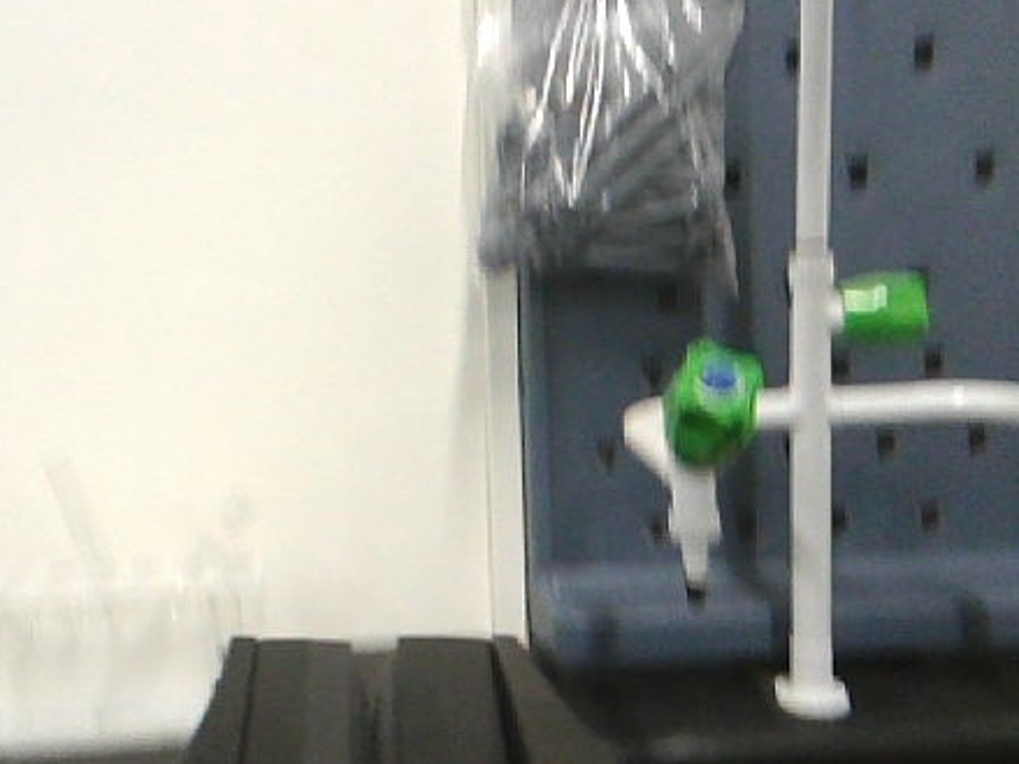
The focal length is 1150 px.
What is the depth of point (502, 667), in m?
0.112
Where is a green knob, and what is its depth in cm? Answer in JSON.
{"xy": [711, 395], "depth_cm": 51.2}
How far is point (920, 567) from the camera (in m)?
0.833
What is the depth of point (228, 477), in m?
0.870
